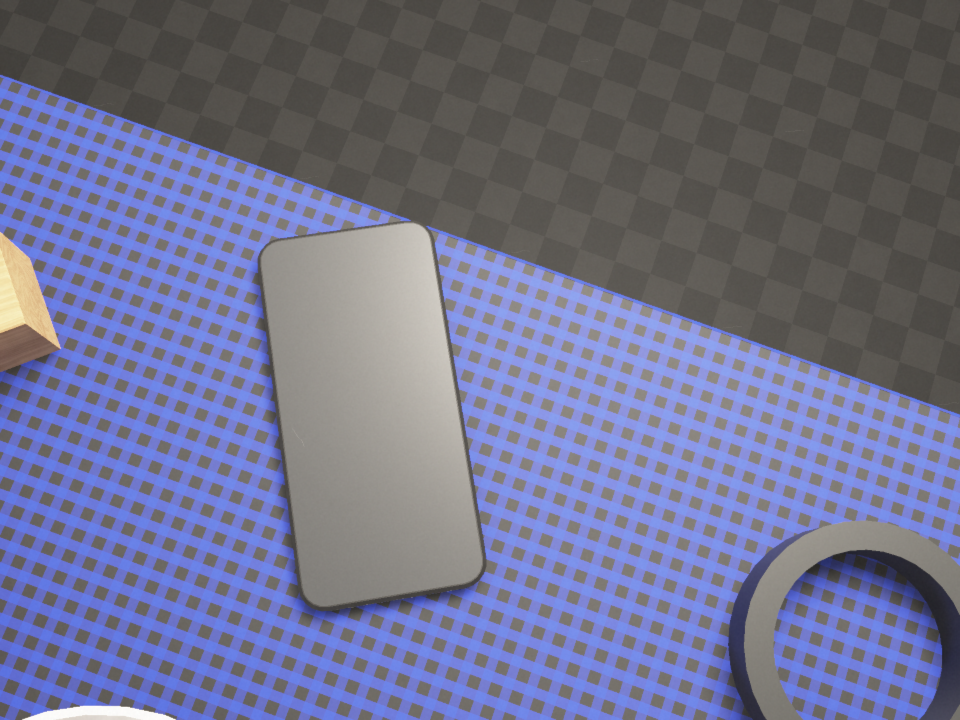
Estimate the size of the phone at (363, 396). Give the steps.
Physical size ≈ 15.6 cm
Endpoints: (337, 230), (396, 599)
Apparent size = √((396 − 337)² + (599 − 230)²) = 374 px
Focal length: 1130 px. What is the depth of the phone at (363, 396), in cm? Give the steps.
Depth = focal length × physical size / apparent size = 1130 × 15.6 / 374 = 47.1 cm
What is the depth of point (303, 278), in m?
0.473
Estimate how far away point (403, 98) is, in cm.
149.4
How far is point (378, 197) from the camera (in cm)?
146.1
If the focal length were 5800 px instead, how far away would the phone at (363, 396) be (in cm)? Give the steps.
Depth = focal length × physical size / apparent size = 5800 × 15.6 / 374 = 241.9 cm
